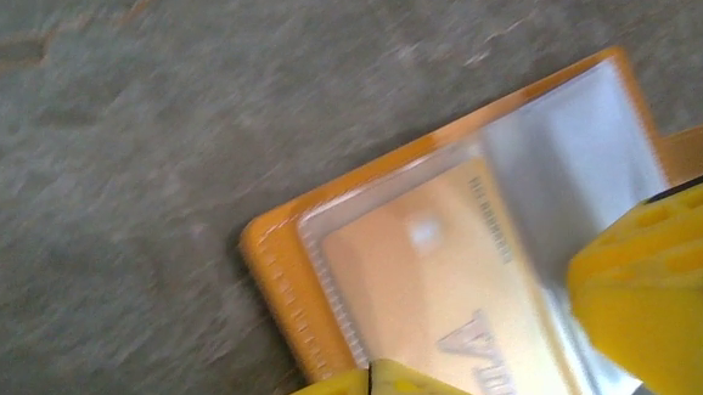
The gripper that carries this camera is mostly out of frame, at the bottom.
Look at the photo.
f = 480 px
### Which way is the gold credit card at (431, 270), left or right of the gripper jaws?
Right

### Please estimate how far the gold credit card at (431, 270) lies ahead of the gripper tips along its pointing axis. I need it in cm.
2.8 cm

